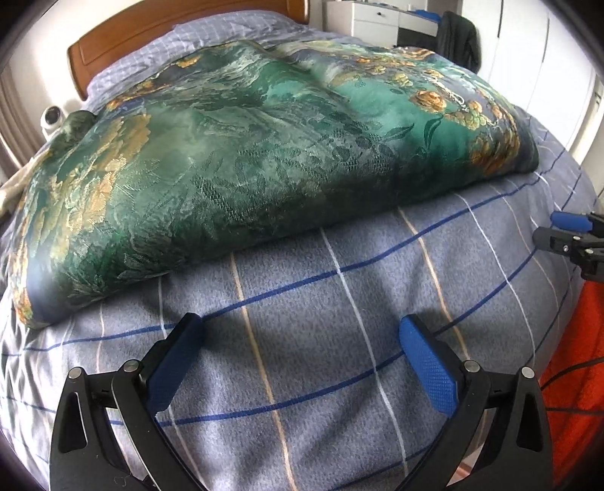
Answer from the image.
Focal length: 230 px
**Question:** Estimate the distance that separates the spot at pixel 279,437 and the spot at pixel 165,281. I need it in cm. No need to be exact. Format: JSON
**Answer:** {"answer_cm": 10}

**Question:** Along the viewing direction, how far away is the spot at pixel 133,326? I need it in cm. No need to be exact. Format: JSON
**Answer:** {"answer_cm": 10}

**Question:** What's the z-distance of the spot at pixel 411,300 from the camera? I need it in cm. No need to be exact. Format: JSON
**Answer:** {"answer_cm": 11}

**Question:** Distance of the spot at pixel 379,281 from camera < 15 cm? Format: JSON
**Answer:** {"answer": true}

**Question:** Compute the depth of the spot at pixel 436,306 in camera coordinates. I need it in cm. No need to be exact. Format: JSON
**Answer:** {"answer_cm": 11}

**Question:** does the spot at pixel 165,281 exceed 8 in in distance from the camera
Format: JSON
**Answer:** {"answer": false}

